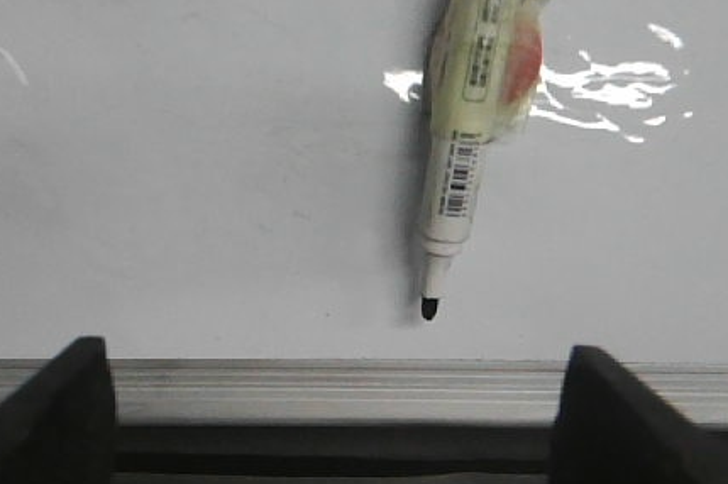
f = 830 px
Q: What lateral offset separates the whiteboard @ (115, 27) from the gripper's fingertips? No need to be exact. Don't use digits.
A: Left: sixty-one millimetres
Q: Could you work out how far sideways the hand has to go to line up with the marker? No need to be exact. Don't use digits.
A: Right: forty millimetres
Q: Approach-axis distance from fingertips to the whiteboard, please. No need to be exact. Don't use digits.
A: One hundred thirty-five millimetres
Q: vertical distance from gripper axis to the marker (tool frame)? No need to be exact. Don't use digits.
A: Up: twenty-three millimetres
